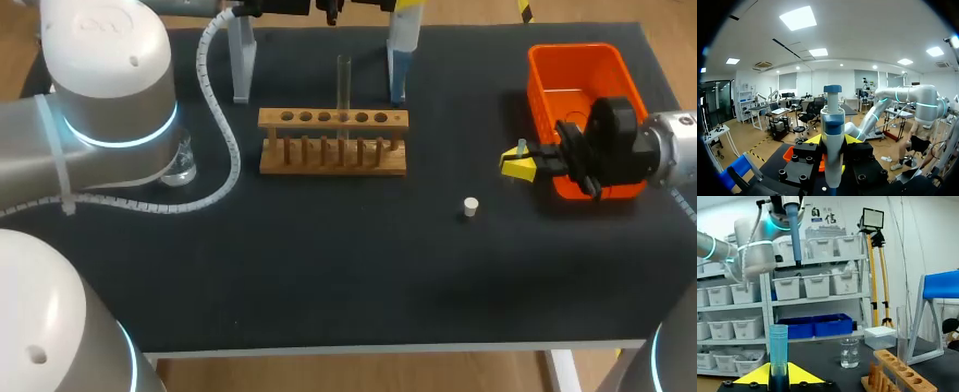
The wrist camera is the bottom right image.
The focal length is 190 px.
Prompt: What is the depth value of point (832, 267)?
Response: 2.43 m.

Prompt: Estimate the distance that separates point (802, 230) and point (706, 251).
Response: 2.08 m.

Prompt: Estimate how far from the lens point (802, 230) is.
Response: 2.53 m.

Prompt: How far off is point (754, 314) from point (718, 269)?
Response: 0.77 m.

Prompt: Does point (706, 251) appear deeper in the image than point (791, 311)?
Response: No.

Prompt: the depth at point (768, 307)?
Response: 1.96 m.

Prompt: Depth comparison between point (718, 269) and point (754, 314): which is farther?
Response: Point (754, 314).

